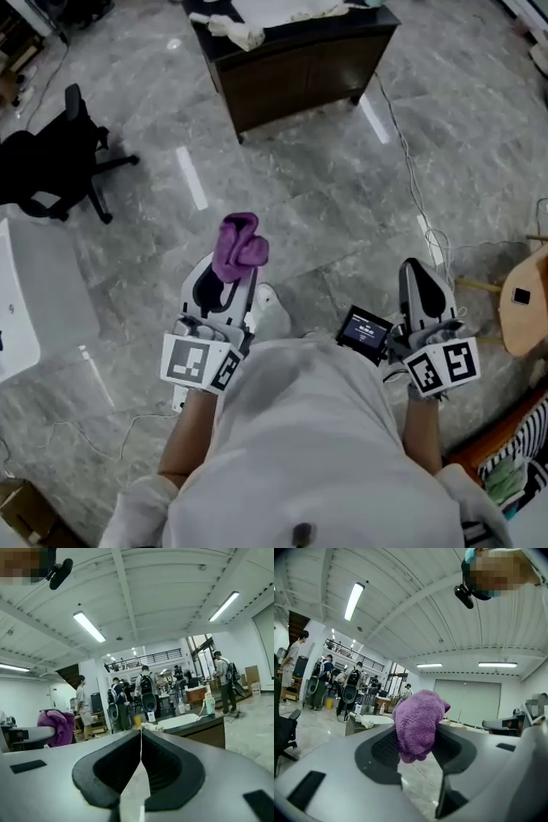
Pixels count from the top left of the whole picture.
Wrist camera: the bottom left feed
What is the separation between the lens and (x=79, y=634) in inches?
98.88

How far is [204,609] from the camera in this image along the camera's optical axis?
220.2 cm

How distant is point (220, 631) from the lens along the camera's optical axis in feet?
10.84

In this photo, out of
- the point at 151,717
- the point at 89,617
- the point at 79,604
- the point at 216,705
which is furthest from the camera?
the point at 216,705

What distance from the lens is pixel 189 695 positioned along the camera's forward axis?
3178 mm

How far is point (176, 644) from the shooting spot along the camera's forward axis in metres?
4.00

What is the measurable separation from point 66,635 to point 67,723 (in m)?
3.02

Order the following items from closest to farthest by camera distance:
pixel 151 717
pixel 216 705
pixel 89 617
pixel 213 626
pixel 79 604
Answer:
pixel 151 717 → pixel 79 604 → pixel 89 617 → pixel 216 705 → pixel 213 626

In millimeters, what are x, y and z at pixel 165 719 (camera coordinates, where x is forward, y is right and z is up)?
(1243, 346, -413)

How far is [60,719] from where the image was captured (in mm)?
225

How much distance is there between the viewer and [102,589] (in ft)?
4.46

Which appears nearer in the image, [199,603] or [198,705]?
[199,603]

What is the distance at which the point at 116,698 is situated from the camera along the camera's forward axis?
9.121ft

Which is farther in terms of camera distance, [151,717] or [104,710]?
[104,710]

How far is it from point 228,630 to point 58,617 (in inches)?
222.36

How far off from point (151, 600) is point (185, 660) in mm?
2898

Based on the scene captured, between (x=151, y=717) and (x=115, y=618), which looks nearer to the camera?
(x=151, y=717)

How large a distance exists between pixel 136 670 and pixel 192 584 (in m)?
3.06

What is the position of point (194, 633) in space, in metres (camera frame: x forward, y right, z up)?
(3.388, 2.118, 1.869)

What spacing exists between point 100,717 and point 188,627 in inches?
174.82

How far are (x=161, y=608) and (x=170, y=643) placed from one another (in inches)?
79.09

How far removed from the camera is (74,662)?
150.34 inches

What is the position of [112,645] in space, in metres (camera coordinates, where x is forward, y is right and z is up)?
(3.657, -0.877, 1.419)
